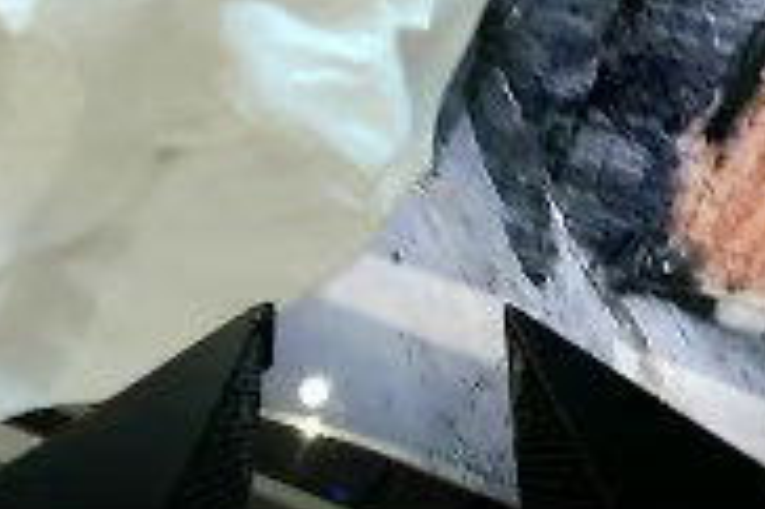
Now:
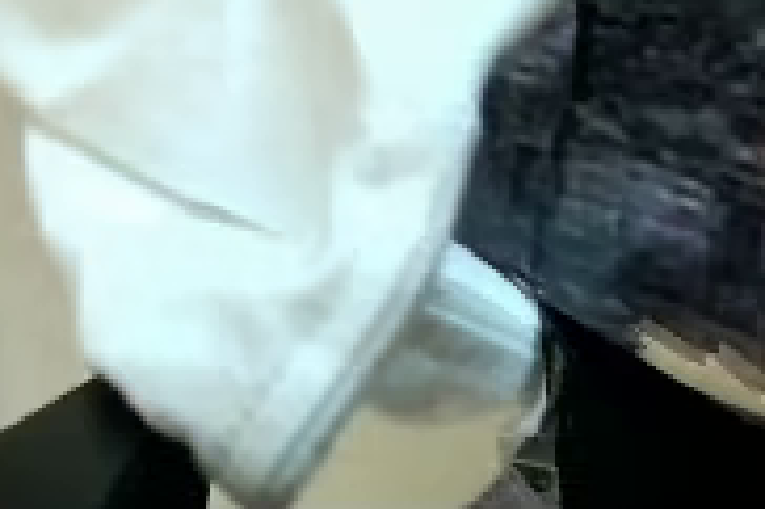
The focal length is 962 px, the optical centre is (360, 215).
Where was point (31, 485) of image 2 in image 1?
on the gripper
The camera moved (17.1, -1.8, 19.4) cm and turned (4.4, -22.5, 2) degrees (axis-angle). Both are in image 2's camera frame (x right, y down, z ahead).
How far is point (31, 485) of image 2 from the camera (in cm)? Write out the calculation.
Same point in image 1: it moves with the camera, so can't triangulate
Depth by eye: about 10.3 cm
